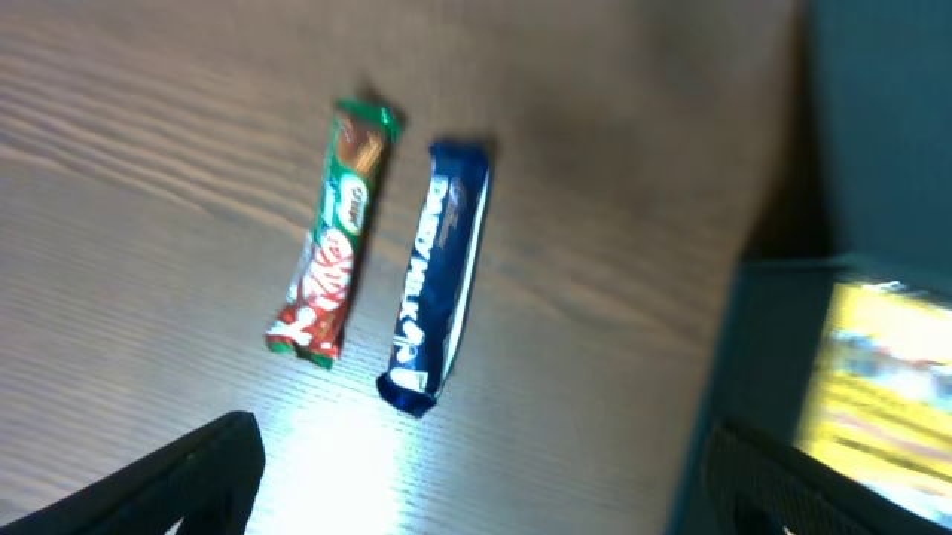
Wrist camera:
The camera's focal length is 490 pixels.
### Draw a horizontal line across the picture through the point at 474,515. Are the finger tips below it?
No

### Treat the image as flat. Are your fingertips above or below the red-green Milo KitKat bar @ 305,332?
Below

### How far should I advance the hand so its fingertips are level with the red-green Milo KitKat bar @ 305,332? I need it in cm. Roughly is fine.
Roughly 14 cm

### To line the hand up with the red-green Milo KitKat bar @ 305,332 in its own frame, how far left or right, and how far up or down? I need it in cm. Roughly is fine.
9 cm left / 7 cm down

